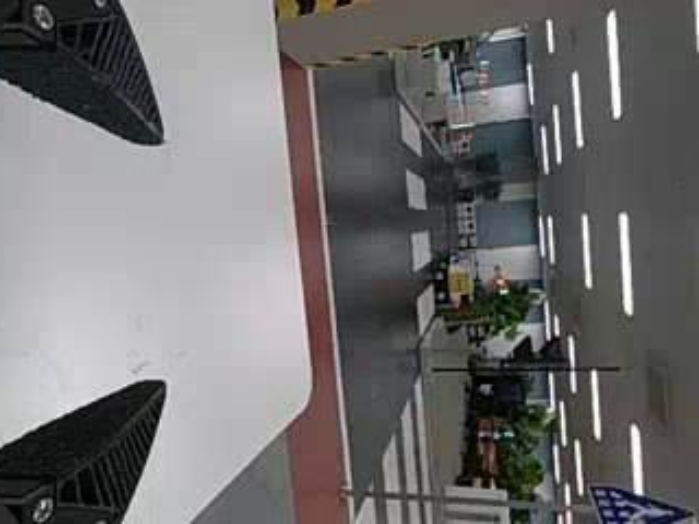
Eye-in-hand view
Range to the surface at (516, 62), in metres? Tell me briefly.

The depth is 10.99m.

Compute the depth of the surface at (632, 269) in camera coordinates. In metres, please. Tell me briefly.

Close to 5.74m.

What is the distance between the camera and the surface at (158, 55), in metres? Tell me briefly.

About 0.39m from the camera.

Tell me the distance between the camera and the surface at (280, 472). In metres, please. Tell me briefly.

2.29m, roughly.

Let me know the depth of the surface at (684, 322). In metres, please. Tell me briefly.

Roughly 4.26m.

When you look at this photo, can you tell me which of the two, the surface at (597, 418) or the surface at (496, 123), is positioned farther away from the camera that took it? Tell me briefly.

The surface at (496, 123) is further.

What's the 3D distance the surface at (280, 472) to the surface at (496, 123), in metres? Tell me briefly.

Approximately 10.74m.

